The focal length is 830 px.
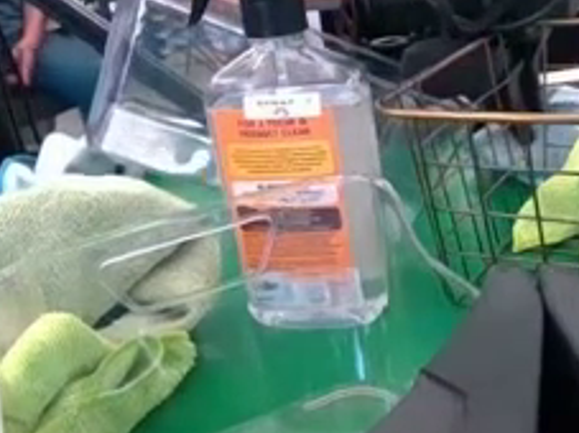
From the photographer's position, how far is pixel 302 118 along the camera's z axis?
418mm

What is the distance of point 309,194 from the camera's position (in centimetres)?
43.5

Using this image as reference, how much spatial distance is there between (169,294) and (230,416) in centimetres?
8.2

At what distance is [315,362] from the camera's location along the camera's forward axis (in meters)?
0.437

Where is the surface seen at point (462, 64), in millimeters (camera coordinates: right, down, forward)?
(116, -101, 537)

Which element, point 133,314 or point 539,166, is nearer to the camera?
point 133,314

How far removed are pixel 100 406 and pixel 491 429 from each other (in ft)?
1.105

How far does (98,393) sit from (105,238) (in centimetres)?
8.8

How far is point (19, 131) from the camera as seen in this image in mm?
802

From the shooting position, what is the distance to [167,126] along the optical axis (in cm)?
53.1

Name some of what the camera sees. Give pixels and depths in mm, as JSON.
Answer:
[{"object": "spray bottle", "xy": [294, 156], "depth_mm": 428}]

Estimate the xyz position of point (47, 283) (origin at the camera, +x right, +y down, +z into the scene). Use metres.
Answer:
(-0.109, 0.031, 0.413)

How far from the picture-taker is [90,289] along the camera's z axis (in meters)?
0.438

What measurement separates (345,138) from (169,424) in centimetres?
16.1

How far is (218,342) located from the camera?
46.6 centimetres

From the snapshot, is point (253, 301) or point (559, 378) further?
point (253, 301)

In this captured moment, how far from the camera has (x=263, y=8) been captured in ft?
1.339
